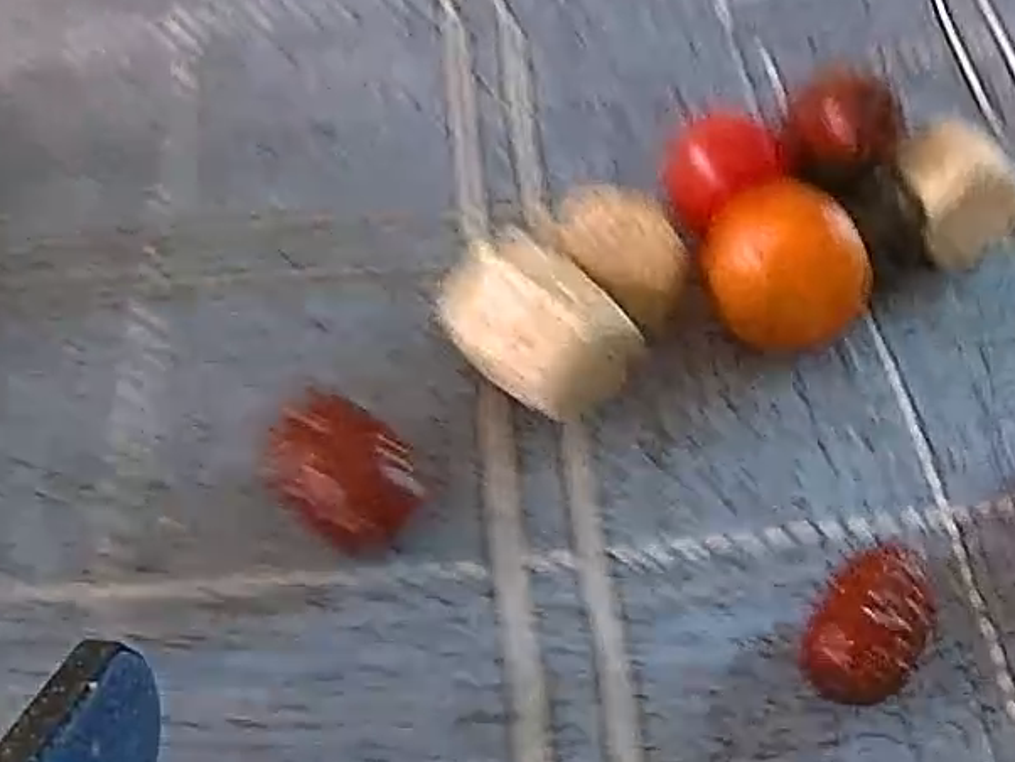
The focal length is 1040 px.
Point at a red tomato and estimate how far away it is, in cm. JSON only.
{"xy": [715, 162], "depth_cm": 21.9}
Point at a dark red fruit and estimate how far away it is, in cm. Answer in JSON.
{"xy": [843, 122], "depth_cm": 21.7}
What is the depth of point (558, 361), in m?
0.185
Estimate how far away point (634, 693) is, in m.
0.163
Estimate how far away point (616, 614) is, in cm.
17.2
